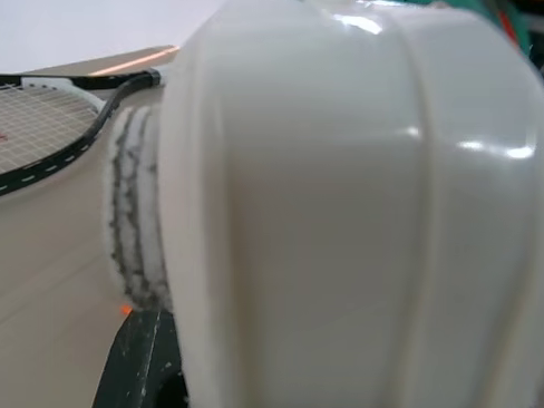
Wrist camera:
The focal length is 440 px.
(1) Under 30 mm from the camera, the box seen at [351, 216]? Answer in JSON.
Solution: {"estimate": false}
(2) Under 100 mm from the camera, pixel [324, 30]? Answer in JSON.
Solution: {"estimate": true}
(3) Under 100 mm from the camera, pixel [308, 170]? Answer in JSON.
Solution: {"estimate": true}
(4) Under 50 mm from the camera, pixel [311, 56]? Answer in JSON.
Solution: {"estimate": false}
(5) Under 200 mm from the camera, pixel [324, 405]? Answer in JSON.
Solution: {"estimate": true}
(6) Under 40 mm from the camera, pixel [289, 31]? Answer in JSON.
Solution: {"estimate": false}
